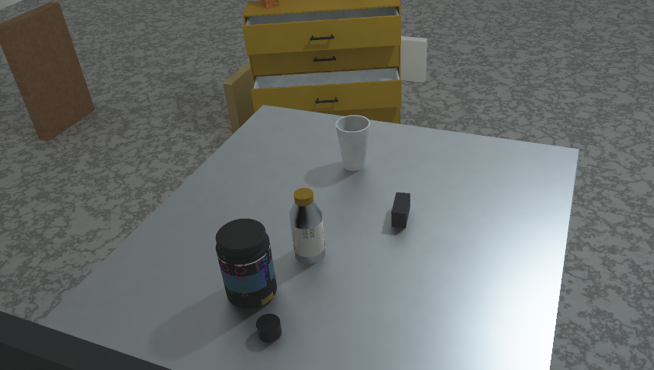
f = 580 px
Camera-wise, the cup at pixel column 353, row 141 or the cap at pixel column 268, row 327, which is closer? cap
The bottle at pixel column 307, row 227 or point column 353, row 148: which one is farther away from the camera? point column 353, row 148
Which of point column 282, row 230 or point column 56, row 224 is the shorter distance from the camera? point column 282, row 230
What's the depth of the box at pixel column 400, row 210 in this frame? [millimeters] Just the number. 998
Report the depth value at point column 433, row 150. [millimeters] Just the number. 1202
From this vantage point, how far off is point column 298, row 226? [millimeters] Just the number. 908
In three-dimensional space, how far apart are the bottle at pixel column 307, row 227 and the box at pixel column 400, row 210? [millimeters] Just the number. 182
